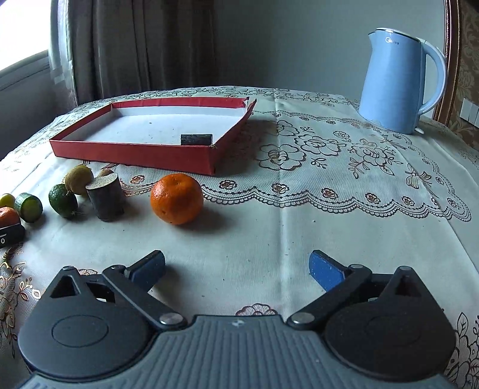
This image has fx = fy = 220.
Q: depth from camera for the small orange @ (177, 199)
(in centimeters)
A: 16.4cm.
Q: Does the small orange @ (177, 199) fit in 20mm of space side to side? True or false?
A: False.
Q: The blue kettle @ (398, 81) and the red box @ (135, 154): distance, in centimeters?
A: 49.9cm.
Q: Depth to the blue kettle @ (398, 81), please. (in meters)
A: 0.324m.
